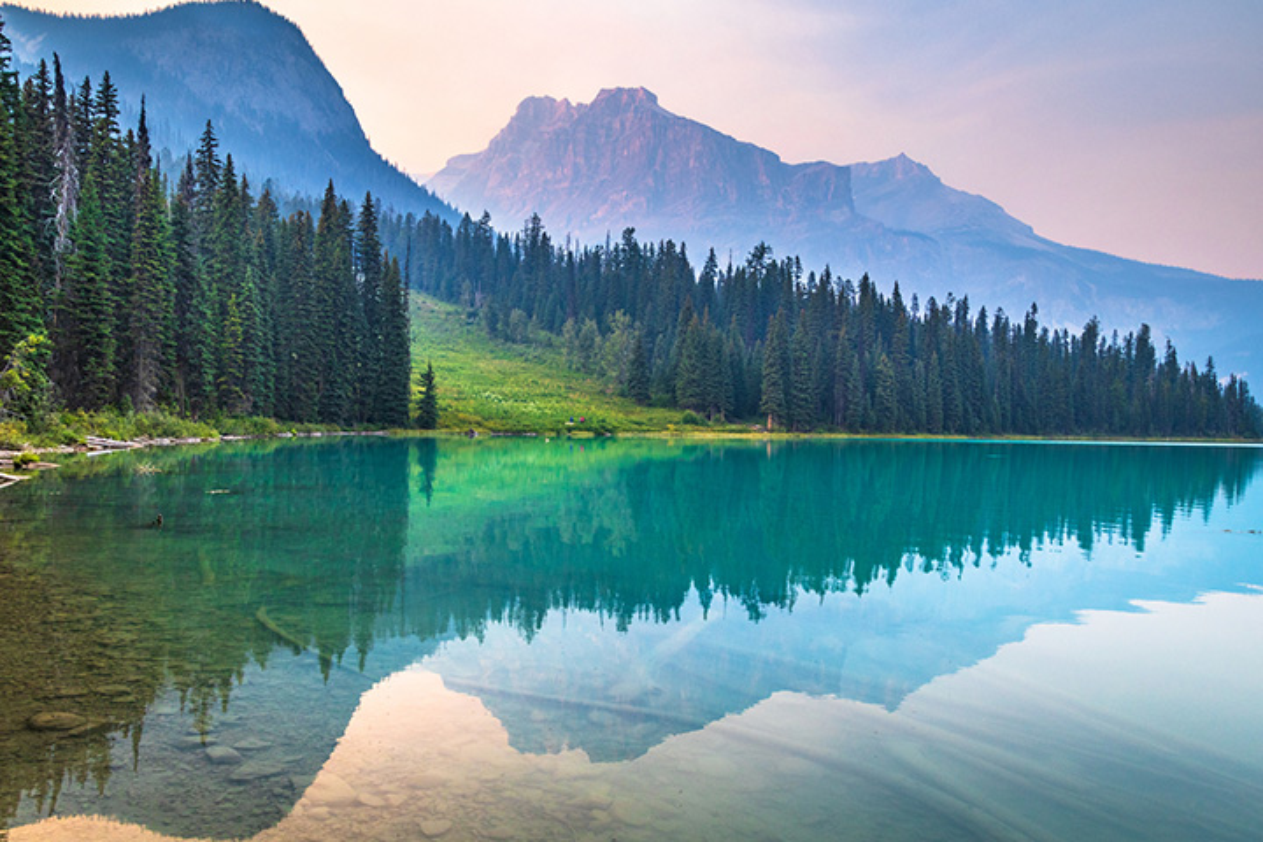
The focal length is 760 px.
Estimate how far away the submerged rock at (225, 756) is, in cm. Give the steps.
Edge pixels: (205, 754), (241, 754)
Real size ≈ 33.8 cm
Size in the image = 241 - 205 = 36 px
Distance = focal length × real size / size in the image = 760 × 33.8 / 36 = 713.6 cm
